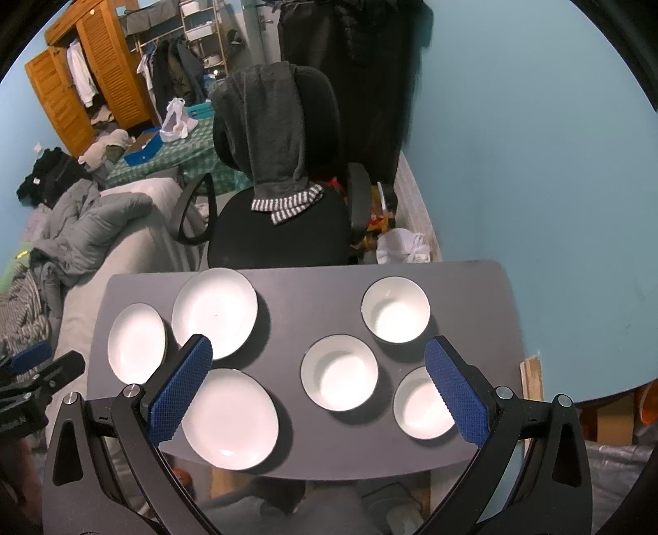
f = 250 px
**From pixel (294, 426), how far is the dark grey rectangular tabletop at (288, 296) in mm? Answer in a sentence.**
Between pixel (294, 426) and the dark grey rectangular tabletop at (288, 296), the distance is 227 mm.

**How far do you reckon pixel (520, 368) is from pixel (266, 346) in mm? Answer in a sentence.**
Pixel (520, 368) and pixel (266, 346) sit about 481 mm from each other.

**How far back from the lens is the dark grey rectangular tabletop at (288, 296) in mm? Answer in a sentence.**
In this image, the depth of the dark grey rectangular tabletop at (288, 296) is roughly 451 mm.

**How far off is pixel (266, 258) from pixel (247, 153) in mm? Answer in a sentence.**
Going straight from pixel (247, 153) to pixel (266, 258) covers 378 mm.

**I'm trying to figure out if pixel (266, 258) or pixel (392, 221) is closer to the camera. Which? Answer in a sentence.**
Out of pixel (266, 258) and pixel (392, 221), closest to the camera is pixel (266, 258).

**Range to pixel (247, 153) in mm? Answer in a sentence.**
The range from the camera to pixel (247, 153) is 789 mm.

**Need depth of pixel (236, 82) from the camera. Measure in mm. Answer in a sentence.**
The distance between the camera and pixel (236, 82) comes out to 605 mm.

